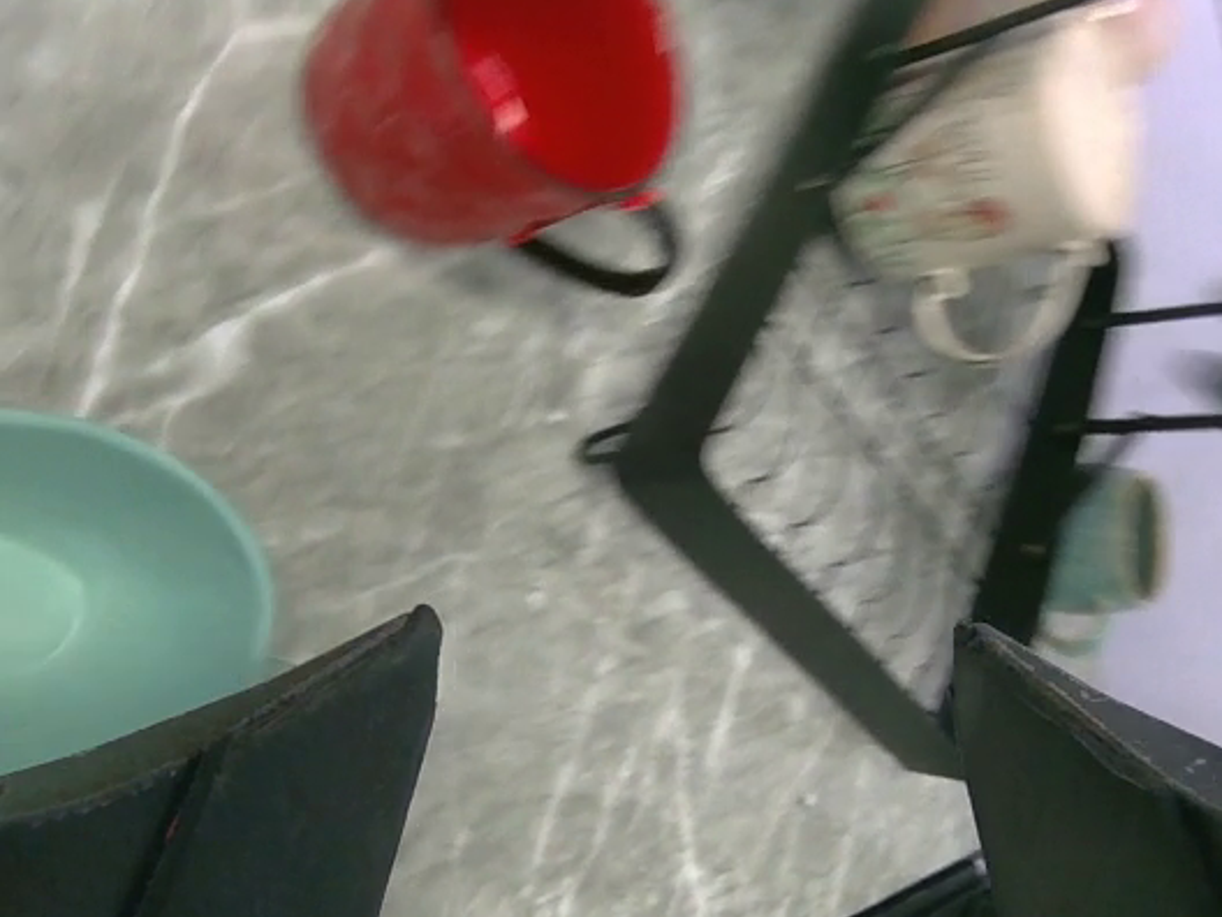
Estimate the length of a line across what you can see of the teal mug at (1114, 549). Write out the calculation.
True span ≈ 12.6 cm
Edge pixels: (1089, 655), (1133, 470)
Span in pixels = sqrt((1133 - 1089)^2 + (655 - 470)^2) = 190 px
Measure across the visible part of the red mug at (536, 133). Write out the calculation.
True span ≈ 11.0 cm
Edge pixels: (313, 133), (672, 133)
Span in pixels = 672 - 313 = 359 px
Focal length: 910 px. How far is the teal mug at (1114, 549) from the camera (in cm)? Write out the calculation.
Depth = focal length * true span / span in pixels = 910 * 12.6 / 190 = 60.3 cm
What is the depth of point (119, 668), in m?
0.243
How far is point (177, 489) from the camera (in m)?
0.204
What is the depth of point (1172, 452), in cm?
77.9
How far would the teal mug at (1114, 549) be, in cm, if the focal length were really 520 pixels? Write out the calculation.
Depth = focal length * true span / span in pixels = 520 * 12.6 / 190 = 34.5 cm
